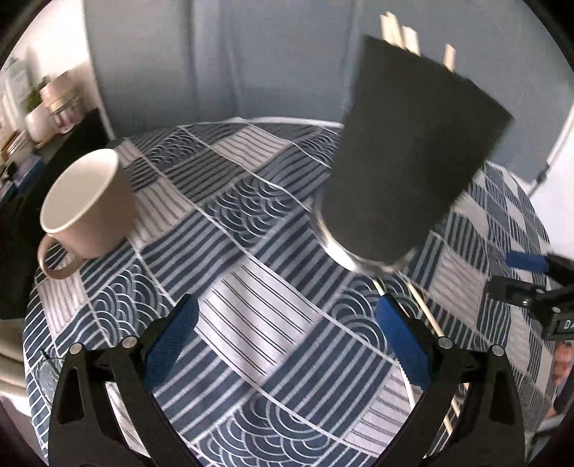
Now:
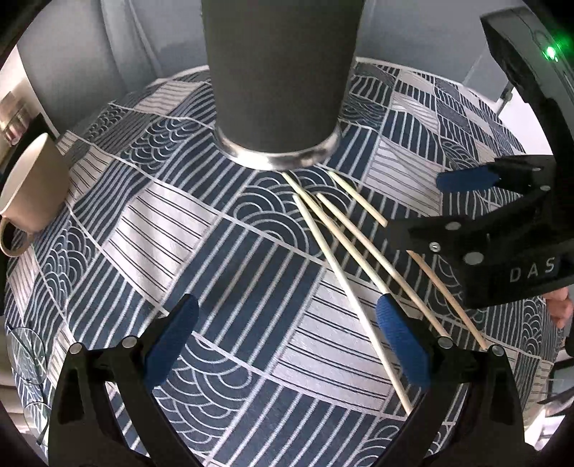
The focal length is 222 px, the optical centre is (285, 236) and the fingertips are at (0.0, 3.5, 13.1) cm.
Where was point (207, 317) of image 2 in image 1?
[302, 398]
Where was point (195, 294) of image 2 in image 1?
[294, 380]
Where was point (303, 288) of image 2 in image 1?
[378, 380]
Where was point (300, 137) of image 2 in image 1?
[401, 250]
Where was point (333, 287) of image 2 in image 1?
[398, 380]
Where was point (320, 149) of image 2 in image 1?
[405, 259]
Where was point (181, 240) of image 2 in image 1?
[283, 330]
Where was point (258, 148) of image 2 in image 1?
[361, 254]
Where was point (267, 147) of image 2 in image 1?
[374, 256]
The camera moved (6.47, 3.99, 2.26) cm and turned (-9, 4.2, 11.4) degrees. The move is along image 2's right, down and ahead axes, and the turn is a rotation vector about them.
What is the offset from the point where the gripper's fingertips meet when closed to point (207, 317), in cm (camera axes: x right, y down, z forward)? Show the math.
Match in image 1: (302, 398)
Lens distortion: too large to triangulate
Depth ≈ 11.1 cm
Right of the camera ≈ -4.3 cm
Down from the camera ≈ 4.4 cm
Offset = (right, down, depth) - fingertips = (-4.3, 4.4, 11.1) - (0.0, 3.5, 13.1) = (-4.3, 0.9, -2.0) cm
Would the fingertips close on that exact spot? maybe
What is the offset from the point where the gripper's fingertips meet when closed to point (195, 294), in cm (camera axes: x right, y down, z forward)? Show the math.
Match in image 1: (294, 380)
Lens distortion: too large to triangulate
Depth ≈ 11.6 cm
Right of the camera ≈ -5.1 cm
Down from the camera ≈ 3.2 cm
Offset = (right, down, depth) - fingertips = (-5.1, 3.2, 11.6) - (0.0, 3.5, 13.1) = (-5.1, -0.3, -1.5) cm
Would the fingertips close on that exact spot? no
